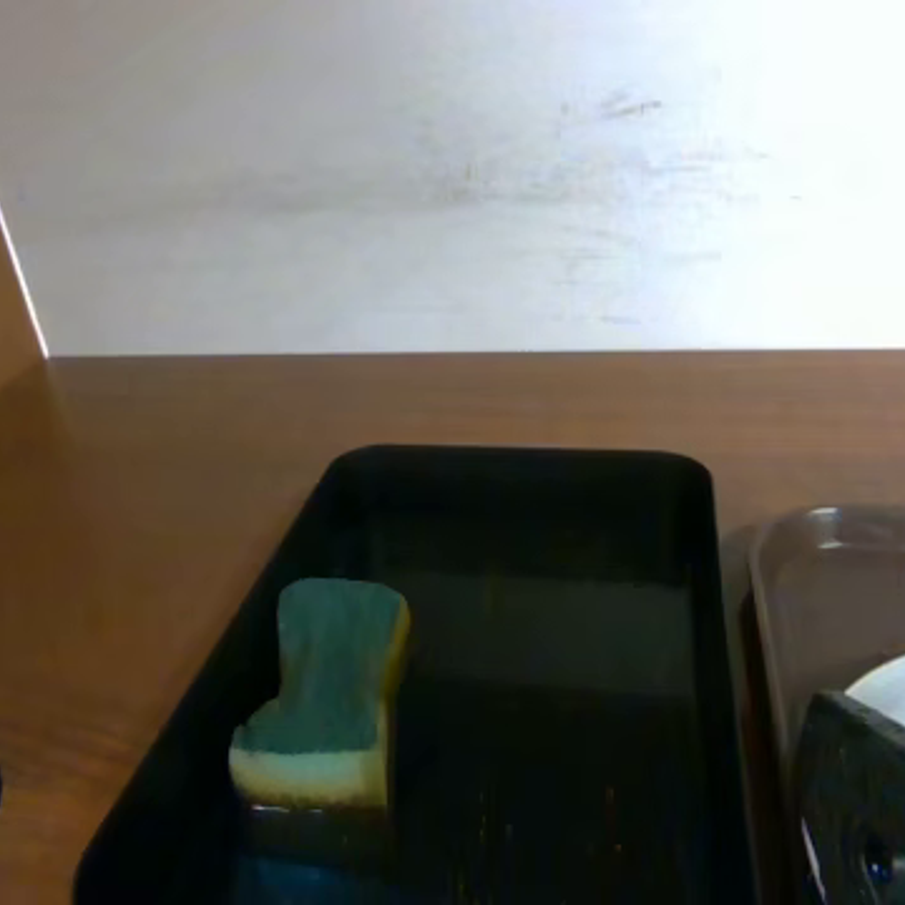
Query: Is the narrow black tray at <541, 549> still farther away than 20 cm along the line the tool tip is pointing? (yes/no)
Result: yes
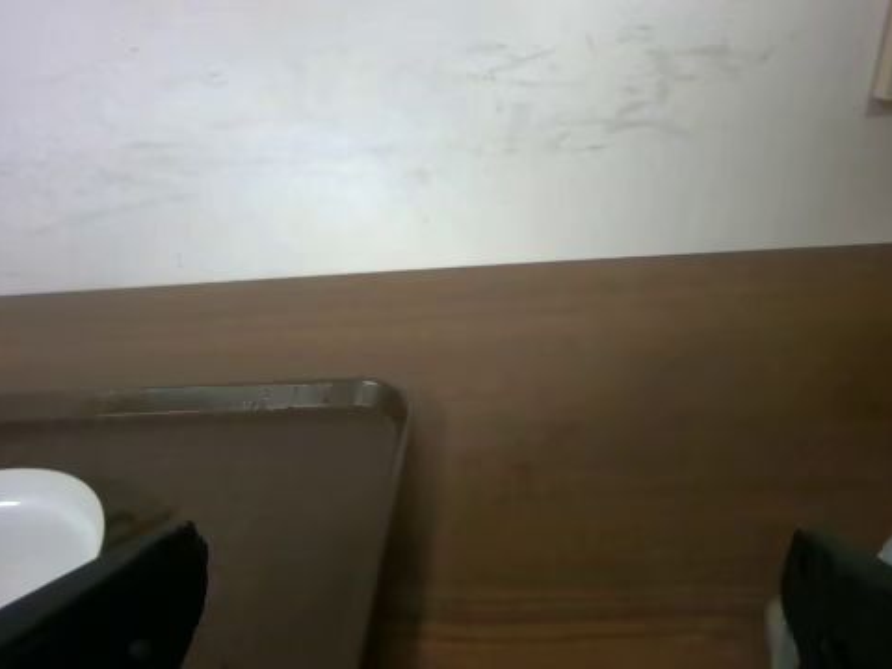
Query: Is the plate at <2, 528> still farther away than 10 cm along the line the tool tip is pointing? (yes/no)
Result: yes
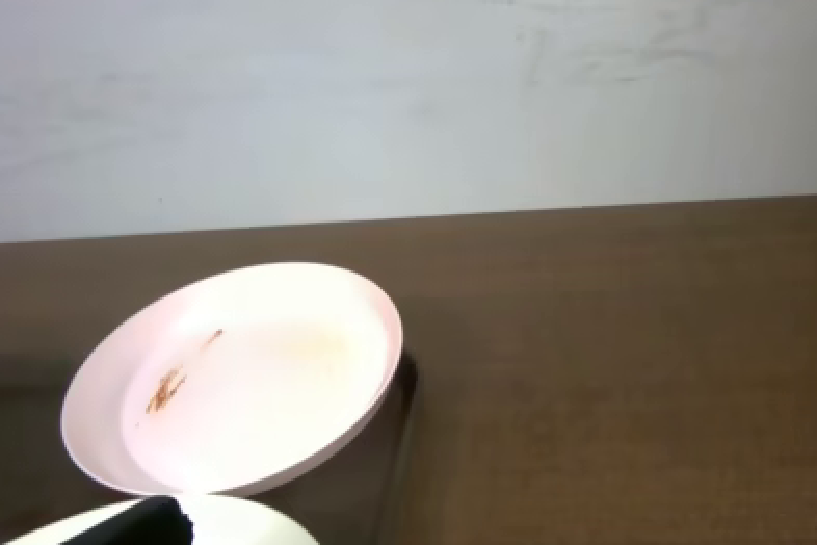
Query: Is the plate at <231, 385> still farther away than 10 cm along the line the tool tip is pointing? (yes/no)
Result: yes
